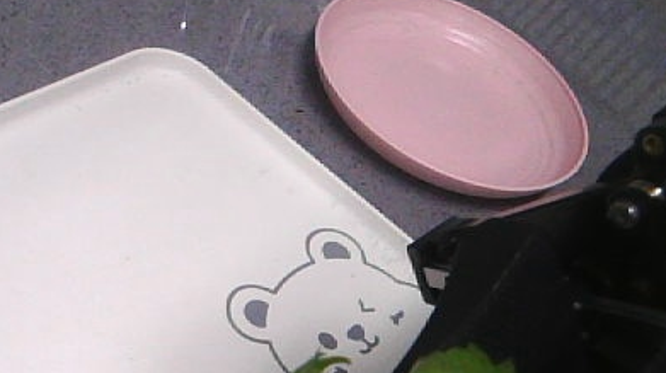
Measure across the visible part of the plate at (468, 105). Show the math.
Actual size ~ 19.5 cm
Edges: (319, 20), (578, 168)
Size in pixels = sqrt((578 - 319)**2 + (168 - 20)**2) = 298 px
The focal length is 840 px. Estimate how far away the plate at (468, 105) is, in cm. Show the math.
Distance from the camera = focal length * actual size / size in pixels = 840 * 19.5 / 298 = 55.0 cm
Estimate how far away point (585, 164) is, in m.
0.598
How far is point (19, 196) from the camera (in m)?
0.424
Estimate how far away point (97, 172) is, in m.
0.450
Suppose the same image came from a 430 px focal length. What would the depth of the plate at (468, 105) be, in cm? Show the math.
Distance from the camera = focal length * actual size / size in pixels = 430 * 19.5 / 298 = 28.1 cm
